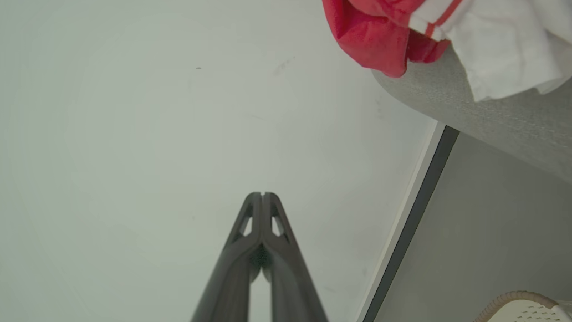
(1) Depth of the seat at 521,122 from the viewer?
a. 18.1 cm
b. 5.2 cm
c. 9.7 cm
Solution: a. 18.1 cm
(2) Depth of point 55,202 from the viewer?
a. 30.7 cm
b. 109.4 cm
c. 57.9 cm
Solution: c. 57.9 cm
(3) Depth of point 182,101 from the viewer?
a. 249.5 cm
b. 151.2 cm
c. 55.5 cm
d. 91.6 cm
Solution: c. 55.5 cm
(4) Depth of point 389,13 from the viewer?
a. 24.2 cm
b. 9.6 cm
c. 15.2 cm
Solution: c. 15.2 cm
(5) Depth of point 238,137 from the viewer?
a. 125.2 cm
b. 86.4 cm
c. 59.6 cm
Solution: c. 59.6 cm
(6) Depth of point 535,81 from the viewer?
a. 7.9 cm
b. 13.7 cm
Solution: b. 13.7 cm
